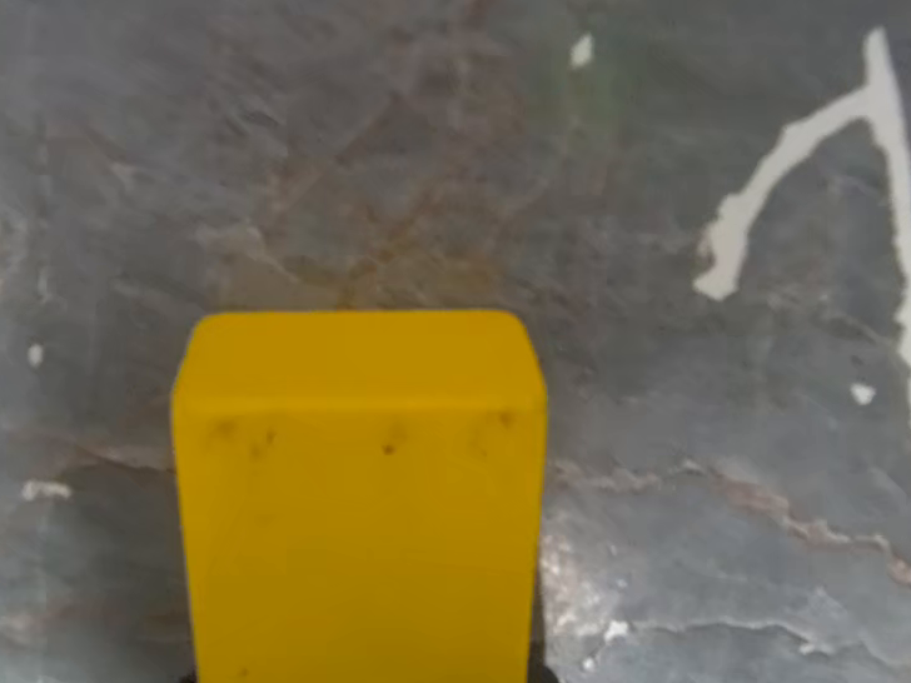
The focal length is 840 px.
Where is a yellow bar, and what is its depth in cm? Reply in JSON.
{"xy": [356, 524], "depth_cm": 6.6}
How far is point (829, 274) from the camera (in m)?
0.08
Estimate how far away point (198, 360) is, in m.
0.07
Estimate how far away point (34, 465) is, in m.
0.08
